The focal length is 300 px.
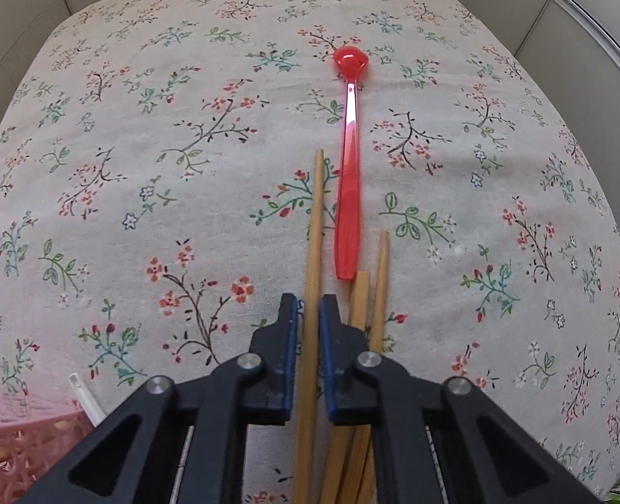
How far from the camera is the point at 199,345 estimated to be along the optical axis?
0.119m

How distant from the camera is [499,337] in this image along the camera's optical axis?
5.09 inches

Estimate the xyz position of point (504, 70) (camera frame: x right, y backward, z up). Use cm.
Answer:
(19.7, -20.4, 17.7)

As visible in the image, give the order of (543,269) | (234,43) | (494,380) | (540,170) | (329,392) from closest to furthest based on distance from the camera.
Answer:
1. (329,392)
2. (494,380)
3. (543,269)
4. (540,170)
5. (234,43)

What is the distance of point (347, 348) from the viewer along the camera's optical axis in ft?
0.289

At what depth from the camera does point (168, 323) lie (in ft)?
0.394

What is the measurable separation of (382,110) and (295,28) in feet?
0.381

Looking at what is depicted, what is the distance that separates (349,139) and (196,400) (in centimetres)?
14.4

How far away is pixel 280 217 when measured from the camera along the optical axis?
140mm

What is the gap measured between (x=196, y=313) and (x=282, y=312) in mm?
43

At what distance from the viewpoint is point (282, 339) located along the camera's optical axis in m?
0.092

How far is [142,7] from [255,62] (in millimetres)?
207

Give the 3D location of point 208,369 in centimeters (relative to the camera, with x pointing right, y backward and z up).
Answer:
(-4.4, -11.6, -5.2)

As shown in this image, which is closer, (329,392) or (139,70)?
(329,392)

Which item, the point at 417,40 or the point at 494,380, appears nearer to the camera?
the point at 494,380

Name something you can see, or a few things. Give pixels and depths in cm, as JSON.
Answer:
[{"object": "red spoon", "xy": [350, 157], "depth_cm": 14.9}, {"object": "flowered tablecloth", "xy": [177, 168], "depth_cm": 14.5}, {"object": "white spoon handle", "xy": [84, 400], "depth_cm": 10.0}]

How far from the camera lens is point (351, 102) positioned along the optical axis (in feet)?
0.540

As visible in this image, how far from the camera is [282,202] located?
14.2cm
